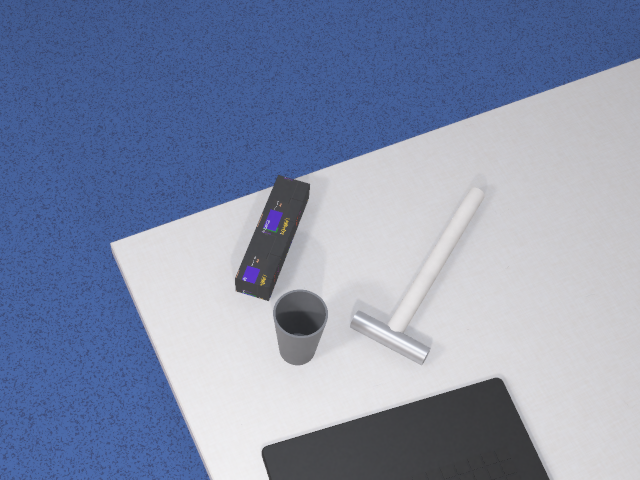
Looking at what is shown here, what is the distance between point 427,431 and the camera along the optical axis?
1.27 meters

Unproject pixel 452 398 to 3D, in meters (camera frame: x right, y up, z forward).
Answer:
(0.174, -0.208, 1.299)

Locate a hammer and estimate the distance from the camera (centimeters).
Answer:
(419,289), 137.1 centimeters

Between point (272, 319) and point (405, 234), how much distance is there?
0.791 ft

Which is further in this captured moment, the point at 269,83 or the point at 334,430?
the point at 269,83

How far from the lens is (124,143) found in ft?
8.72

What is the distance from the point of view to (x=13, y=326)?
2341 millimetres

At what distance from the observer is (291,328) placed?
1333mm

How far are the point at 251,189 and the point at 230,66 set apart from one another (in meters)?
0.44

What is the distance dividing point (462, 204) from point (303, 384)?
36.8 centimetres

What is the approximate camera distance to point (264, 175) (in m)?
2.63

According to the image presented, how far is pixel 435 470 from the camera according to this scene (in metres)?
1.24

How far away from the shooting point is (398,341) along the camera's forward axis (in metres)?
1.32

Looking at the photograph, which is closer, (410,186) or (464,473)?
(464,473)

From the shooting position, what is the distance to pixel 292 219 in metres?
1.41

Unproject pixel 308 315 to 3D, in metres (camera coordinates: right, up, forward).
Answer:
(-0.015, -0.100, 1.308)

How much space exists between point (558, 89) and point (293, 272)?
0.56 metres

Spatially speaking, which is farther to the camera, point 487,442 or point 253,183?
point 253,183
